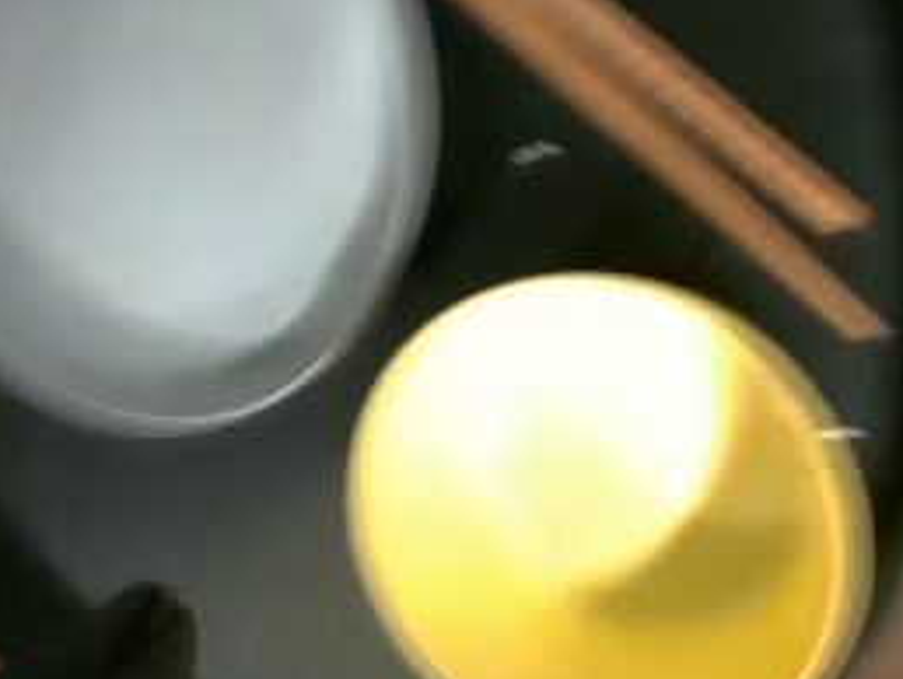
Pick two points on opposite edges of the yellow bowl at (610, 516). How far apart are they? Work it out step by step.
Actual size ≈ 12.4 cm
Opposite edges: (351, 525), (866, 525)
Size in pixels = 866 - 351 = 515 px
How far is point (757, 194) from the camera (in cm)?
28.0
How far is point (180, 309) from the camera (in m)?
0.342
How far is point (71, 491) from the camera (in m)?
0.370
